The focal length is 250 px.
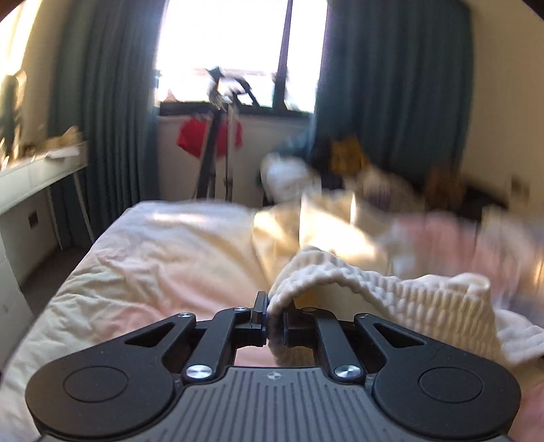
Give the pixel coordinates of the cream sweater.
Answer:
(391, 296)

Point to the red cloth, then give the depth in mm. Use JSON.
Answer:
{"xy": [194, 141], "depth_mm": 1289}

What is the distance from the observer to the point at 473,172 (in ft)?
5.342

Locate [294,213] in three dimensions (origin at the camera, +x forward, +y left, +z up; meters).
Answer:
(0.483, -0.042, 0.014)

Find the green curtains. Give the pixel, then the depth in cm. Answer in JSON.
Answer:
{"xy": [391, 85], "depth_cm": 144.3}

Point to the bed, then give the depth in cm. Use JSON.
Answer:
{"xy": [163, 252], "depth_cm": 39.2}

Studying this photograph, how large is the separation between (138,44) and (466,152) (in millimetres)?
2612

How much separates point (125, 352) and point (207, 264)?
1.100 ft

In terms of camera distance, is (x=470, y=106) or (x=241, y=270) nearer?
(x=241, y=270)

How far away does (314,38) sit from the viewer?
1443mm

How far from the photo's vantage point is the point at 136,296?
30.7cm

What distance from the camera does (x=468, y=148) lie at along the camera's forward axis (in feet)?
5.455

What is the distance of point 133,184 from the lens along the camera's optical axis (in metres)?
1.494

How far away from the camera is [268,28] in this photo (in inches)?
55.97

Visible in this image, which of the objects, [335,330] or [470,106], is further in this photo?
[470,106]

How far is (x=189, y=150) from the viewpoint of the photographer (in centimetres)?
130.9

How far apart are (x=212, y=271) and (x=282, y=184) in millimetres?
813

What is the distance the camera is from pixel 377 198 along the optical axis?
114.6 cm

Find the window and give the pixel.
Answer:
(238, 51)

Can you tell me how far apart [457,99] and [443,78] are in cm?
23.1

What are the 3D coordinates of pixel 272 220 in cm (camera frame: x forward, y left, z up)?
(46.6, -0.2, 0.1)

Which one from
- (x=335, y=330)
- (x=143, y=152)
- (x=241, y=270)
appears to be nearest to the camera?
(x=335, y=330)
